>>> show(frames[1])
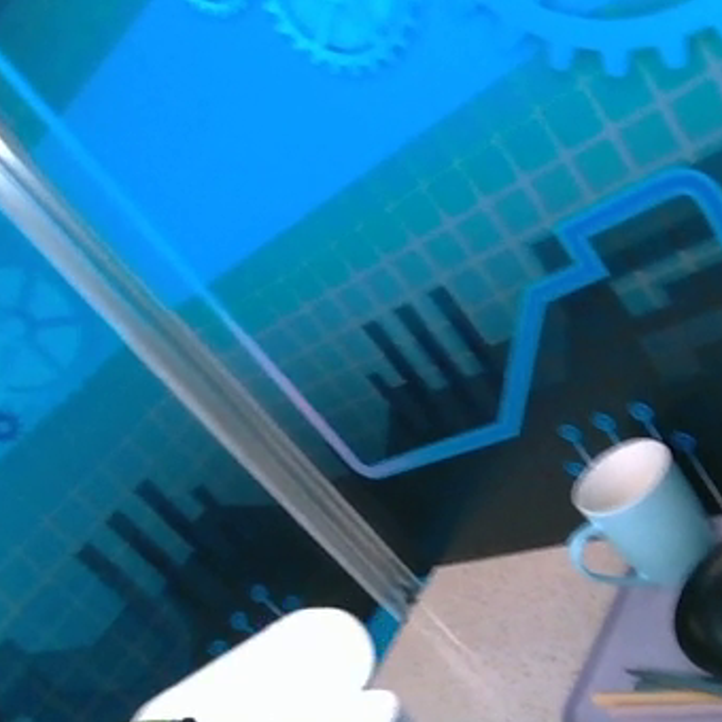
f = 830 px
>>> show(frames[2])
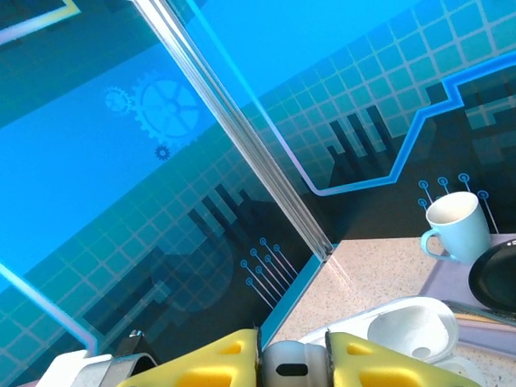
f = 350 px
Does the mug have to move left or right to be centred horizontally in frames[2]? left
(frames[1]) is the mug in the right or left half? right
